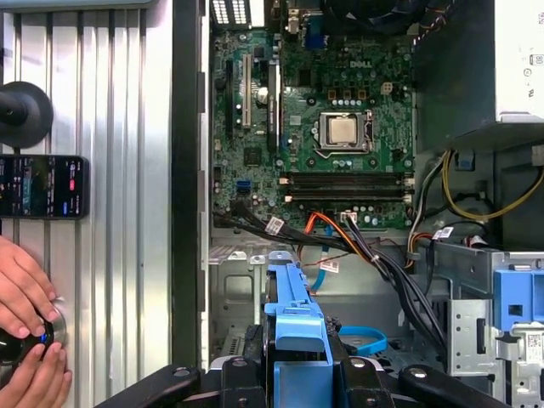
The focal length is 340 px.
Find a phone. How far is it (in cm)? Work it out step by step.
Pixel: (42, 187)
Edge pixels: (44, 155), (44, 218)
Size in the image = 218 - 155 = 63 px
Real size ~ 7.8 cm
Depth = focal length * real size / size in the image = 340 * 7.8 / 63 = 42.1 cm
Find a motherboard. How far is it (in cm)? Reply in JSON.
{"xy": [312, 115], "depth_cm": 41.0}
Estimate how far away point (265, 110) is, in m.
0.407
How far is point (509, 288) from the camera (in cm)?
25.6
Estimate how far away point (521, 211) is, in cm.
37.1
